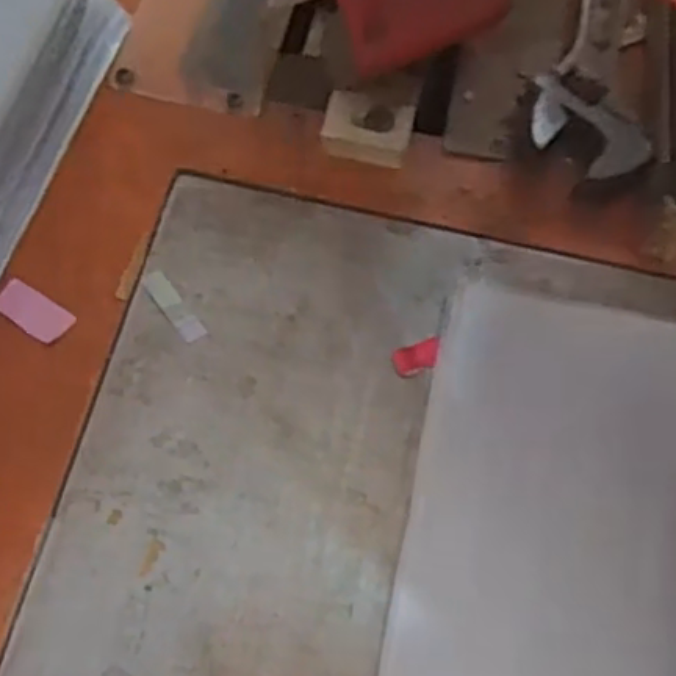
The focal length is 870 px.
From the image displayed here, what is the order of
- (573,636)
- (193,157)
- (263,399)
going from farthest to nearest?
(193,157)
(263,399)
(573,636)

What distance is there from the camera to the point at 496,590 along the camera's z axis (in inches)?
12.43

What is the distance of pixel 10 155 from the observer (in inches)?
14.92

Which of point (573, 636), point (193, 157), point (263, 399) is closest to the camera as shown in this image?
point (573, 636)

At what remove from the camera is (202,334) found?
1.221 ft

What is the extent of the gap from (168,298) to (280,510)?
0.108 metres

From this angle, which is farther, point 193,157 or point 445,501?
point 193,157

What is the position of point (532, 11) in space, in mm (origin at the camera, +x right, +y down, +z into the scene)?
(96, -156, 475)

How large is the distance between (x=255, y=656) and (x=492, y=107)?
0.286 meters

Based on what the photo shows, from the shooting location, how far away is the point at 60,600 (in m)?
0.306

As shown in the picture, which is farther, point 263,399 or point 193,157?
point 193,157

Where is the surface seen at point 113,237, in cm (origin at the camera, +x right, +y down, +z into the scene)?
(-9.9, -4.2, 39.6)

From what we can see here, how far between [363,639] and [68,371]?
16.0 centimetres

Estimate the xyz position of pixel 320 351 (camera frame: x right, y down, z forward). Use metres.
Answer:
(-0.008, 0.008, 0.371)

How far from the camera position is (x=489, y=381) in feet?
1.171

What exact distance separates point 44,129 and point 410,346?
18.9cm

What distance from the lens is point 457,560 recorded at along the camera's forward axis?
0.321m

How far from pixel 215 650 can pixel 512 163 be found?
10.31 inches

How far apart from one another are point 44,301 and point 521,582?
226 mm

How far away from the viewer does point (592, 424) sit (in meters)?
0.347

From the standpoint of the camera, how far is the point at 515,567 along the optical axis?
321 millimetres

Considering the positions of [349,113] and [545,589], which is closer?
[545,589]

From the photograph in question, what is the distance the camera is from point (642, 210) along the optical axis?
0.416 metres
